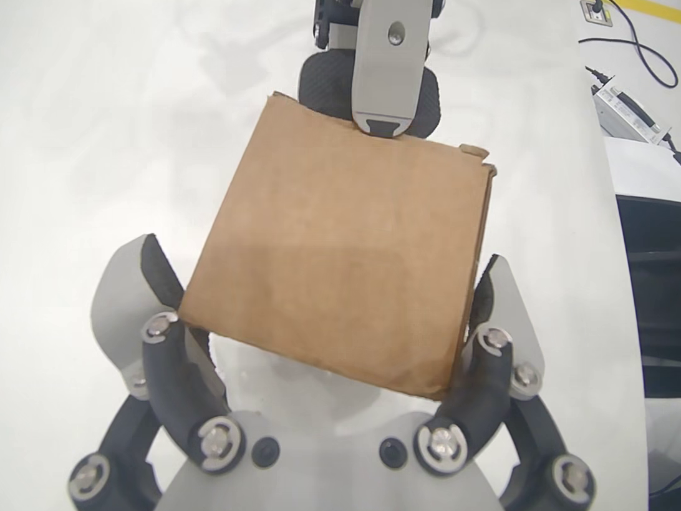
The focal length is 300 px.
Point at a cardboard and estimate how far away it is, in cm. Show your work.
Pixel: (339, 258)
Opposite edges: (221, 206), (473, 280)
Apparent size = √((473 − 221)² + (280 − 206)²) = 263 px
Real size ≈ 8.2 cm
Depth = focal length × real size / apparent size = 300 × 8.2 / 263 = 9.4 cm
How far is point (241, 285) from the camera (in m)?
0.088
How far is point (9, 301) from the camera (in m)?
0.155
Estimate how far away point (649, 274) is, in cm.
49.6
